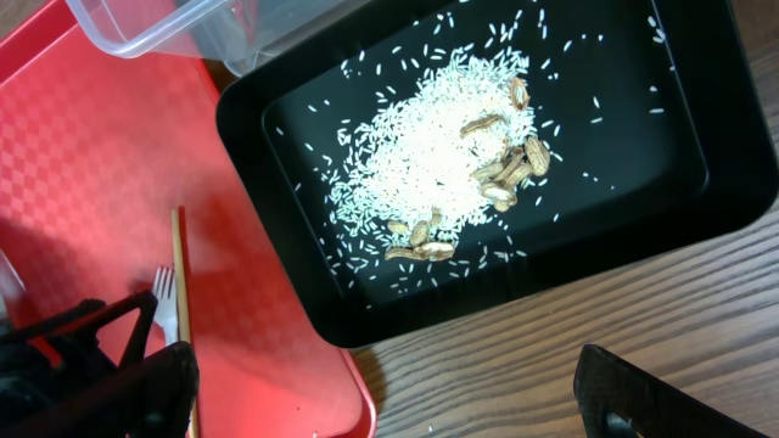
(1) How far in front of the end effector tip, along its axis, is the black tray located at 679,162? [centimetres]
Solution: Around 15.4 centimetres to go.
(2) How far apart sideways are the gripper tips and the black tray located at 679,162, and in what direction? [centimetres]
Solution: Should be 17.3 centimetres to the right.
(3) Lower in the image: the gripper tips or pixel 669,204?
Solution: The gripper tips are lower in the image.
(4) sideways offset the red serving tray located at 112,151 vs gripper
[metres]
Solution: Something like 0.221 metres to the left.
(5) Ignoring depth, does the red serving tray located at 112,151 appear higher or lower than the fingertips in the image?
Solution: The red serving tray located at 112,151 is higher in the image.
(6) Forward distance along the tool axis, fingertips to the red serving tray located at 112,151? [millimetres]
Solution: I'd say 234 millimetres.
